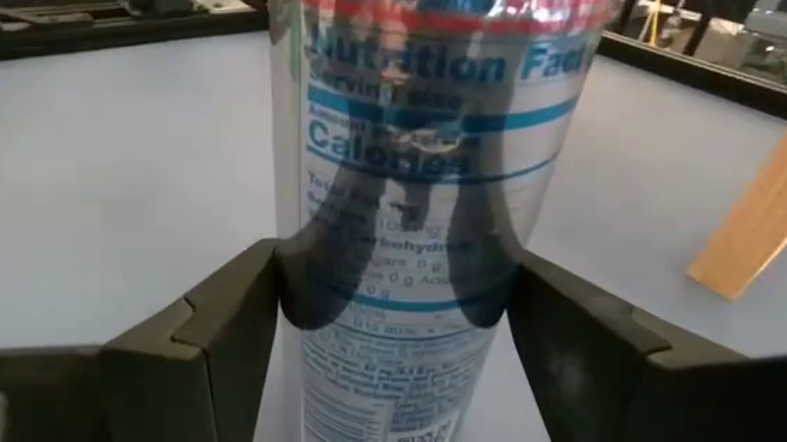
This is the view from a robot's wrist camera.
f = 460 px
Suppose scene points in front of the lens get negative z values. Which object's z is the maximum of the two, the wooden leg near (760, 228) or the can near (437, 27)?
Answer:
The can
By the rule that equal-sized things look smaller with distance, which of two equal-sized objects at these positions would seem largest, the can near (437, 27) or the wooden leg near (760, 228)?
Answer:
The can
